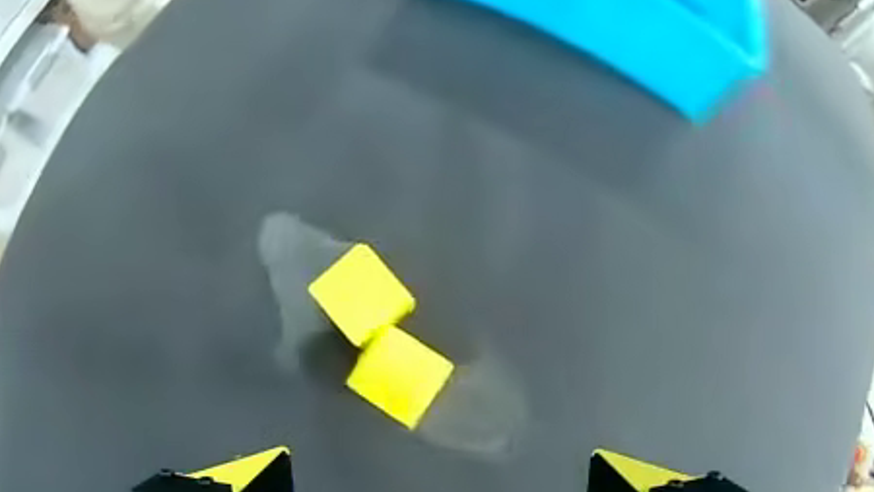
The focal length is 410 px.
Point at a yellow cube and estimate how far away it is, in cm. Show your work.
Location: (362, 296)
Opposite edges: (334, 265), (386, 325)
Span in pixels = sqrt((386 - 334)^2 + (325 - 265)^2) = 79 px
Real span ≈ 3.3 cm
Distance = focal length * real span / span in pixels = 410 * 3.3 / 79 = 17.1 cm
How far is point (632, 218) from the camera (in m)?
0.204
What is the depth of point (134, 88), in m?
0.200
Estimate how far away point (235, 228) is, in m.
0.192
